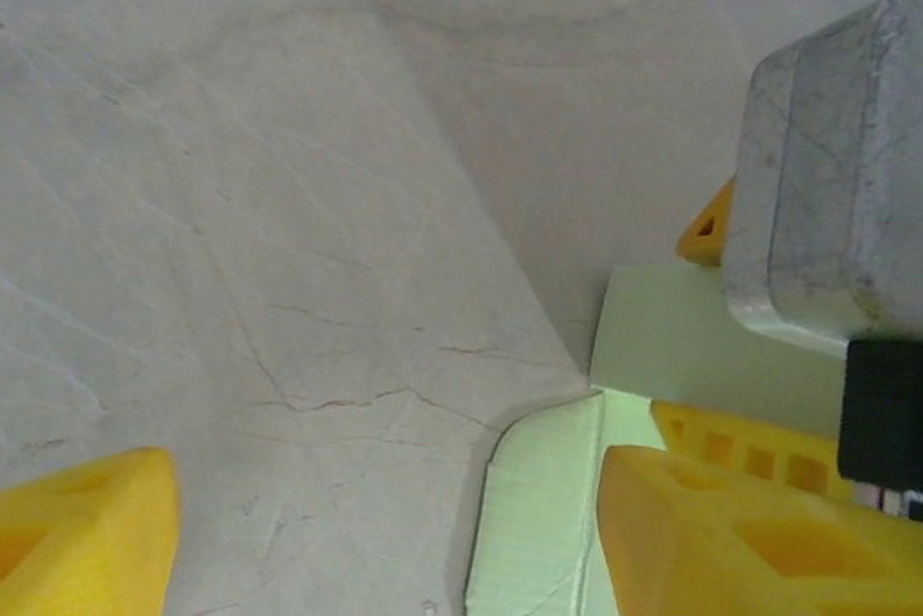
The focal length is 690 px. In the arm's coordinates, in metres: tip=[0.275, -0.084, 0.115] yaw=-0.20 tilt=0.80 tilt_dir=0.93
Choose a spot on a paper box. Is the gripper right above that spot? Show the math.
Paper box: at (532, 548)
Spot straight below the gripper: (233, 444)
Offset right in the image ≈ 0.091 m
Offset up in the image ≈ -0.033 m
Image right, in the arm's axes = (cos(yaw), sin(yaw)) = (cos(-0.20), sin(-0.20)) = (0.980, -0.199)
Image up, in the arm's axes = (-sin(yaw), cos(yaw)) = (0.199, 0.980)
Move = offset right × image right + offset up × image up = 0.091 × (0.980, -0.199) + (-0.033) × (0.199, 0.980) = (0.083, -0.050) m
New position = tip + move = (0.275, -0.084) + (0.083, -0.050) = (0.358, -0.134) m
Length of the move = √(0.083² + (-0.050)²) = 0.097 m
Lined up (within 0.02 m)? 0.097 ≥ 0.02, so no
